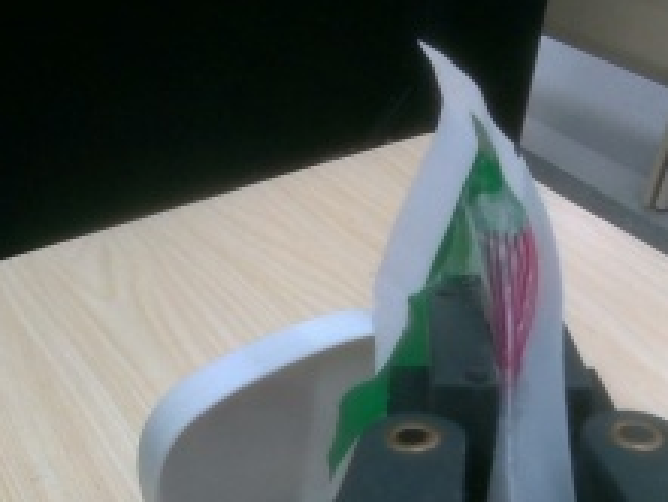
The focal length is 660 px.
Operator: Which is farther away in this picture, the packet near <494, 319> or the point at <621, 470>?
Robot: The packet near <494, 319>.
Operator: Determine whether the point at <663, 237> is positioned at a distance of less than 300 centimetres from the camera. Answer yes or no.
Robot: Yes.
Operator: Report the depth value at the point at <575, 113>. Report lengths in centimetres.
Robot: 235.2 centimetres.
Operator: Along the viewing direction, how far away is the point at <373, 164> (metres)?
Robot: 0.579 metres.
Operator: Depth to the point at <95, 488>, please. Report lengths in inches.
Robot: 12.7 inches.
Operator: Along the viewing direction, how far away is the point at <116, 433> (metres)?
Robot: 0.349 metres.
